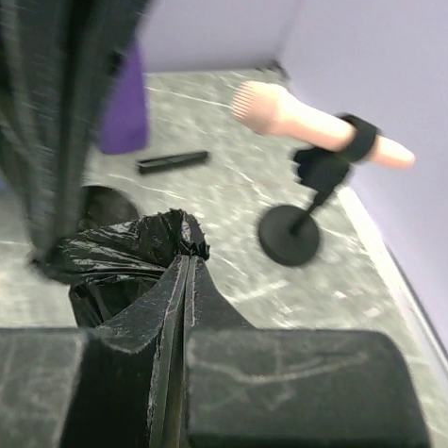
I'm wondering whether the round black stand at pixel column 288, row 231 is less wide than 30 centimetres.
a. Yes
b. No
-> a.
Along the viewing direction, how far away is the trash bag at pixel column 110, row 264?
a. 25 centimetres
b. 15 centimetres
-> b.
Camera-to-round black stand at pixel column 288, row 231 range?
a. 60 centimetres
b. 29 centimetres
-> a.
